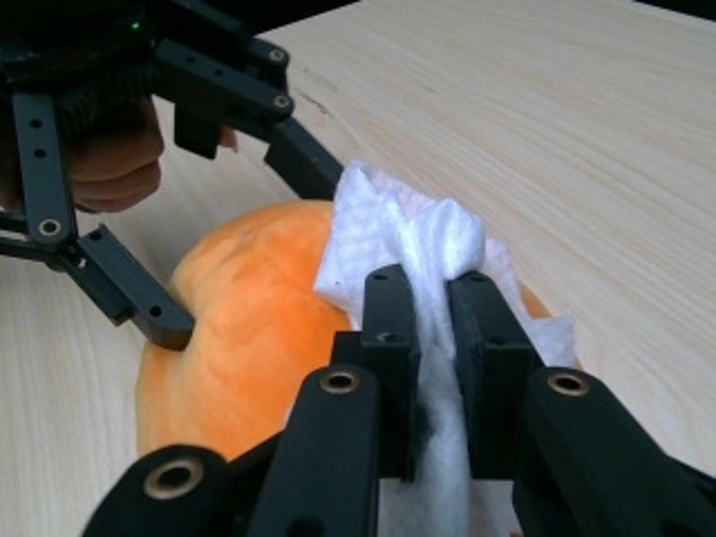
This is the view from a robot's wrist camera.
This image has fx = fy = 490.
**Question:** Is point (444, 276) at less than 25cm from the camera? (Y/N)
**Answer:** Y

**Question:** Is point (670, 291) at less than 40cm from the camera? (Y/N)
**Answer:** Y

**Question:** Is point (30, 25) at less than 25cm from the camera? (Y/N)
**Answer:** Y

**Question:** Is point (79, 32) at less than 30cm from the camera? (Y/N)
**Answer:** Y

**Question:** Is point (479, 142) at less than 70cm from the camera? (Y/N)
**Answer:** Y

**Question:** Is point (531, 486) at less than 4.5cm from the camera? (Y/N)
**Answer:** N

